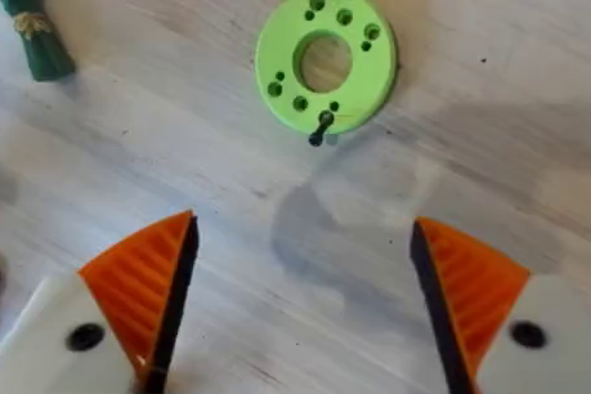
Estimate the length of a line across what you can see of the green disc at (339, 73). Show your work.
Real size ≈ 9.0 cm
Opposite edges: (254, 73), (397, 73)
Size in the image = 397 − 254 = 143 px
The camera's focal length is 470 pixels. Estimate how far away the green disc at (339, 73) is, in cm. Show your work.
Depth = focal length × real size / size in the image = 470 × 9.0 / 143 = 29.6 cm
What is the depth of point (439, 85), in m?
0.297
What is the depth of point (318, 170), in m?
0.324
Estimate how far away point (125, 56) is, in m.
0.342
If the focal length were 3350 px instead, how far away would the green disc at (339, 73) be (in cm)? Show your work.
Depth = focal length × real size / size in the image = 3350 × 9.0 / 143 = 210.8 cm
